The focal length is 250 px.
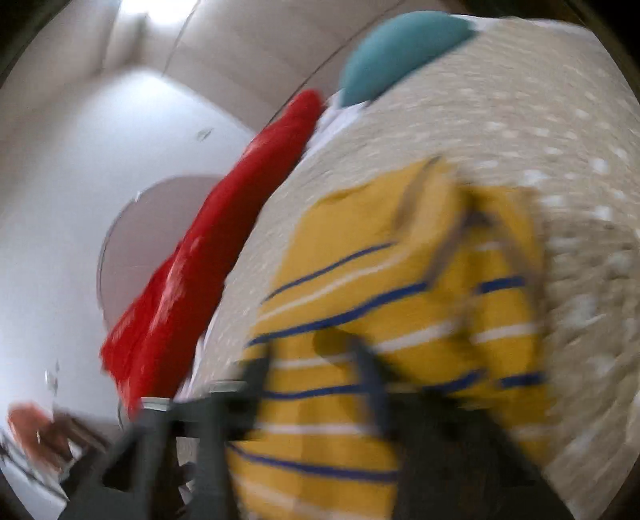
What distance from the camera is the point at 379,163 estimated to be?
0.925 ft

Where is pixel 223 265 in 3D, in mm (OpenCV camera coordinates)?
(-240, -15, 613)

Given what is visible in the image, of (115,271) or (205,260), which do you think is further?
(115,271)

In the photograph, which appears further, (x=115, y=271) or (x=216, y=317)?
(x=115, y=271)

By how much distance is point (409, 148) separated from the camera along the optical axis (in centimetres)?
24.4

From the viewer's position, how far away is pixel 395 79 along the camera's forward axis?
41.0 centimetres

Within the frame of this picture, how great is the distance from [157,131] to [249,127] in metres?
0.814

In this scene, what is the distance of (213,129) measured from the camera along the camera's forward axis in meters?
1.721

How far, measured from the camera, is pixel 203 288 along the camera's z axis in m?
0.571

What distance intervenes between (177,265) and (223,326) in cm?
27.1

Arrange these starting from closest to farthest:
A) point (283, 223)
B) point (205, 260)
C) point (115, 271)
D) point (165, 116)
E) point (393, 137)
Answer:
point (393, 137)
point (283, 223)
point (205, 260)
point (115, 271)
point (165, 116)

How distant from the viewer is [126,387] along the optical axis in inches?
20.79

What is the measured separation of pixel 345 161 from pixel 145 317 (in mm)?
904

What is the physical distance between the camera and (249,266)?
0.475 meters

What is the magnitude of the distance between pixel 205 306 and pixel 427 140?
577mm

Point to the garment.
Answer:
[380, 300]

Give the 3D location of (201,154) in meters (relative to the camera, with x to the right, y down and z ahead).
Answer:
(-0.903, -0.931, 1.647)

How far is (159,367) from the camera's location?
465 millimetres
